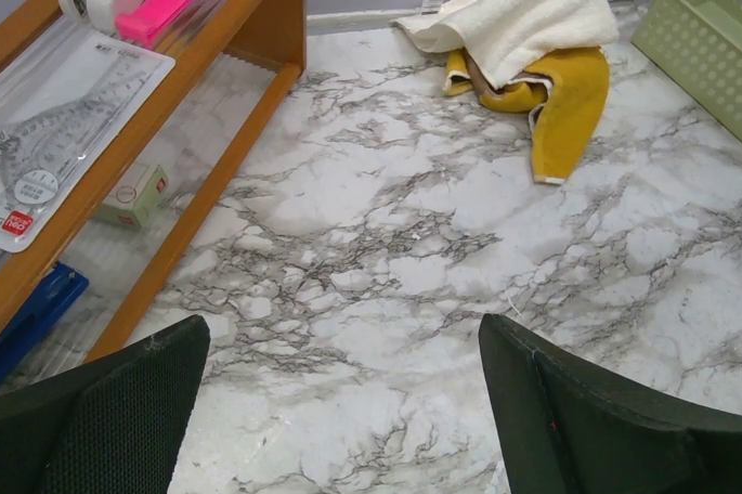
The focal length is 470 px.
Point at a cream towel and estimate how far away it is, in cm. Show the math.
Position in the image: (509, 31)
Edges: (415, 44), (604, 44)
Size in the image = 604 − 415 = 189 px
Real size ≈ 22.3 cm
Distance = focal length × real size / size in the image = 470 × 22.3 / 189 = 55.5 cm
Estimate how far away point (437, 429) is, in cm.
40.5
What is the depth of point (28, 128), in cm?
30.3
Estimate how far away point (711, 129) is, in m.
0.60
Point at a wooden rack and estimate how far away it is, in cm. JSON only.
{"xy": [274, 40], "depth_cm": 51.6}
